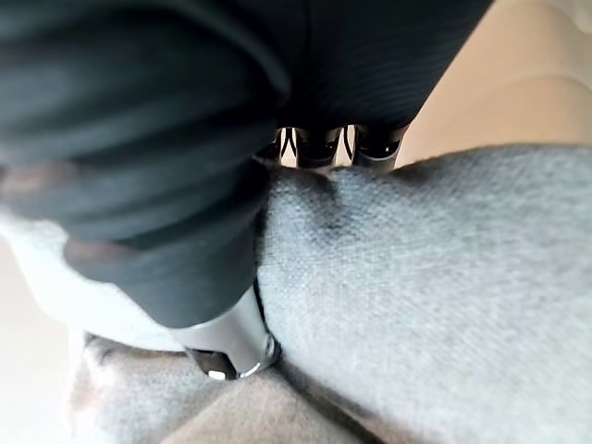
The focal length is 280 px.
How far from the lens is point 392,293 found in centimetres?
7.2

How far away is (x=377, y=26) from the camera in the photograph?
49mm

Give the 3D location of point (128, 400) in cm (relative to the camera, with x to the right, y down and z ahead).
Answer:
(-5.4, 5.6, 9.4)

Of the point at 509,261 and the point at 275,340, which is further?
the point at 275,340

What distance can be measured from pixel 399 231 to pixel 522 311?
30mm

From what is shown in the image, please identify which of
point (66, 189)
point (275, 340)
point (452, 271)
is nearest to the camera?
point (66, 189)

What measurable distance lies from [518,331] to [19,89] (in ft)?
0.316

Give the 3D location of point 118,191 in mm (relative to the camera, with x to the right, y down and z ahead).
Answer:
(-29, -7, 47)

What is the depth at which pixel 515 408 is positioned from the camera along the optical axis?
6.2 centimetres

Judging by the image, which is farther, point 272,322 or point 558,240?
point 272,322

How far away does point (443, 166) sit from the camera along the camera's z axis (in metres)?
0.071

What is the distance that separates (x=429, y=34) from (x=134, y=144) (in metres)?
0.058

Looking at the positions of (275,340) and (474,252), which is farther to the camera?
(275,340)

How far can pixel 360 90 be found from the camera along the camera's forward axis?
0.061 m

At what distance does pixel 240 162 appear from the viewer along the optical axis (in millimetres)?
56

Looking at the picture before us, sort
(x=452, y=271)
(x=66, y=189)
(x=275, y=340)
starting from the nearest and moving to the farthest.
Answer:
(x=66, y=189)
(x=452, y=271)
(x=275, y=340)

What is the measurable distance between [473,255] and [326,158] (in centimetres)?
7.7

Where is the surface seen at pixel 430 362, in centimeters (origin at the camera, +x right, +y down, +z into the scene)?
(3.6, 3.2, 7.0)

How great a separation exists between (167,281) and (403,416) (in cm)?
7.1

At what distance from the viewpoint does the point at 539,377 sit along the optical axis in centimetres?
5.8

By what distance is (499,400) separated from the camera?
0.063 metres

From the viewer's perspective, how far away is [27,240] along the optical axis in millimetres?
80
